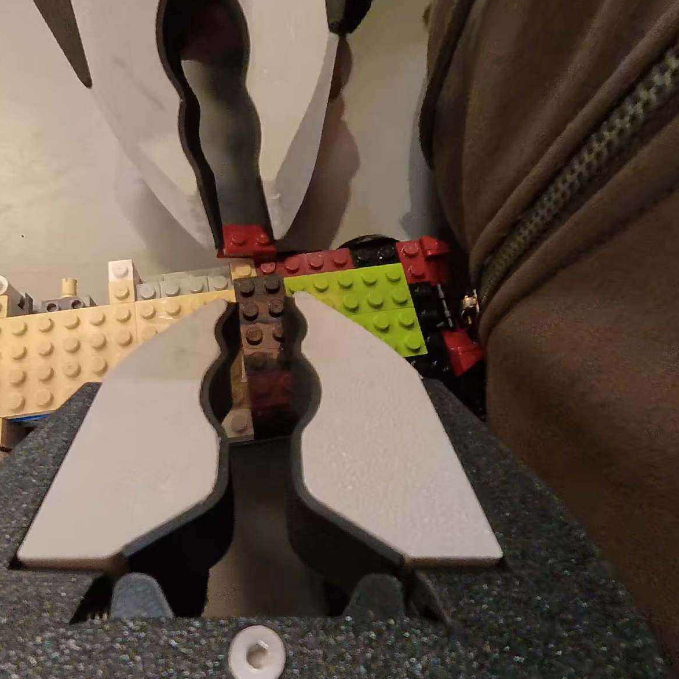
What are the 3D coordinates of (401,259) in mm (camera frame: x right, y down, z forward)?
(19, -27, 163)

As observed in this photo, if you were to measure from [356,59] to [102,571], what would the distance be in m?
0.235

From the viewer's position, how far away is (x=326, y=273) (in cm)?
15.5

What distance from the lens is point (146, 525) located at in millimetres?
63

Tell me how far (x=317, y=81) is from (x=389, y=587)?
120 millimetres

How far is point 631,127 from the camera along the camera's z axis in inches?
3.12

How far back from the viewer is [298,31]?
121 mm

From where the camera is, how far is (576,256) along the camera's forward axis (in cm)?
9.4

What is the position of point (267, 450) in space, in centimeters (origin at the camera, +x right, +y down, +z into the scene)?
(-2.5, 3.7, 15.5)

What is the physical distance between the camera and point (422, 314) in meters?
0.156

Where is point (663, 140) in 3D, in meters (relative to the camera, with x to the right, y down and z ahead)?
(0.044, -0.028, 0.074)

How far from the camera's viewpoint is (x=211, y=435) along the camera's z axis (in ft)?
0.260

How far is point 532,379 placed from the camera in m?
0.107

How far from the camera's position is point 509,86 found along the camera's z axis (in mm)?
119

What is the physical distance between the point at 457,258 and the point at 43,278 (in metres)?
0.155
